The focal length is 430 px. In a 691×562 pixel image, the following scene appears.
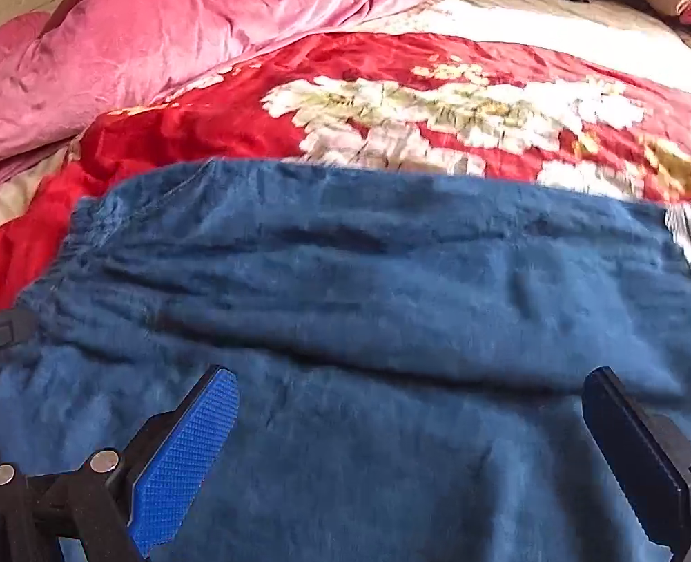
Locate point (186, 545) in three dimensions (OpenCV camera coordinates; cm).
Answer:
(-7.6, 11.8, 15.4)

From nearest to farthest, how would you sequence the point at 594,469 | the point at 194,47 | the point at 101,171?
the point at 594,469 → the point at 101,171 → the point at 194,47

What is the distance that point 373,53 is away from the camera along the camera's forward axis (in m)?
0.548

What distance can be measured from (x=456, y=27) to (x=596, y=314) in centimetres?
73.6

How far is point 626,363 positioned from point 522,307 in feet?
0.209

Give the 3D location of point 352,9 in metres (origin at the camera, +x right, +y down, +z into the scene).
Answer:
(-0.005, -0.568, 0.764)

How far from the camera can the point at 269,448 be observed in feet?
0.582

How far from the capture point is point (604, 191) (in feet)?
0.940

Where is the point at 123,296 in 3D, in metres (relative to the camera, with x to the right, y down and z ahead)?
(-0.138, 0.012, 0.237)

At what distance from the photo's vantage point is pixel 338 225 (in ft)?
0.823

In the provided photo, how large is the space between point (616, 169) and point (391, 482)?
1.038ft

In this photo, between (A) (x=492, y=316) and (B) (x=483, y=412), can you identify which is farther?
(A) (x=492, y=316)

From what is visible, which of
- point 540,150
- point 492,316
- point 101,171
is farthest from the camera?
point 101,171

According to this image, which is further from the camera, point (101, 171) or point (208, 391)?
point (101, 171)

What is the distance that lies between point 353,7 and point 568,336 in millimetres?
845

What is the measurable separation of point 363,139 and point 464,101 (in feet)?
0.448

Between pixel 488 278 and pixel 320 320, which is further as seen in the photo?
pixel 488 278

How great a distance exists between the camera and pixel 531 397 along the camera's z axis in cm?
17.3

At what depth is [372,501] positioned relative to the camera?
15.7 cm

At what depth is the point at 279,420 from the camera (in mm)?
184

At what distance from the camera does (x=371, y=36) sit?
62.4 cm

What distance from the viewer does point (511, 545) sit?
0.133m

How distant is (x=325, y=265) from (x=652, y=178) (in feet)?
0.976
